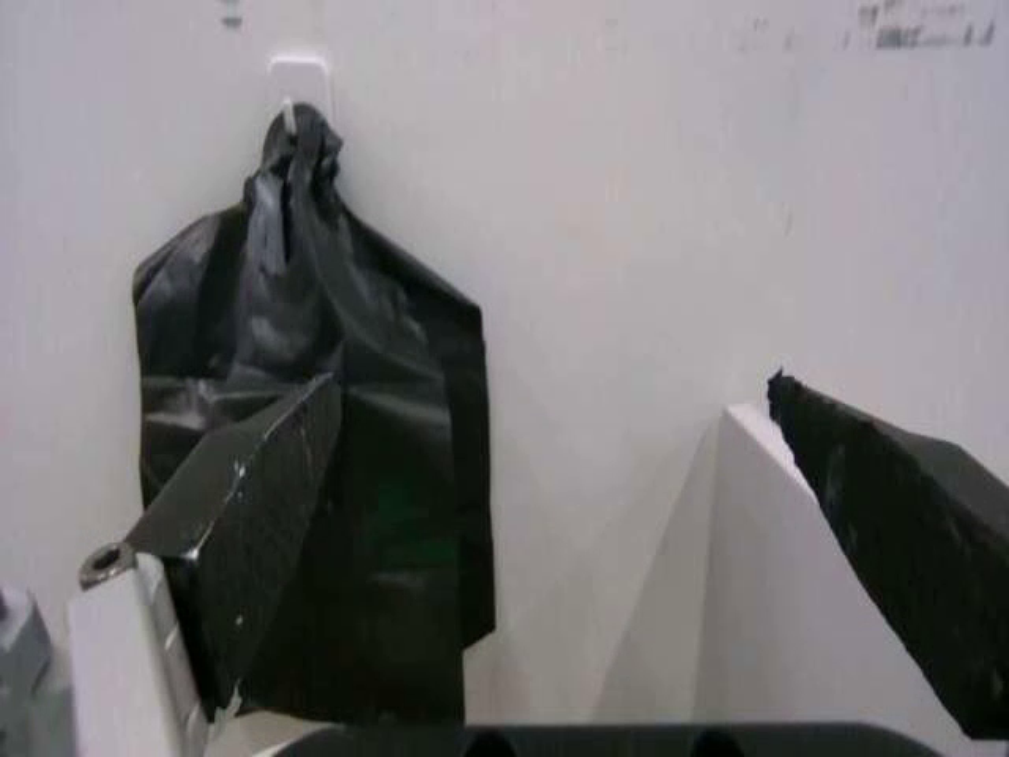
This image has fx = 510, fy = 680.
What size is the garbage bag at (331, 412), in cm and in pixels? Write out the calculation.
Physical size ≈ 29.7 cm
Edge pixels: (143, 419), (486, 407)
Size in the image = √((486 - 143)² + (419 - 407)²) = 343 px
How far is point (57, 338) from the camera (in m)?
0.460
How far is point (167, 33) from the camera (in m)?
0.409
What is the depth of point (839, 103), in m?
0.454
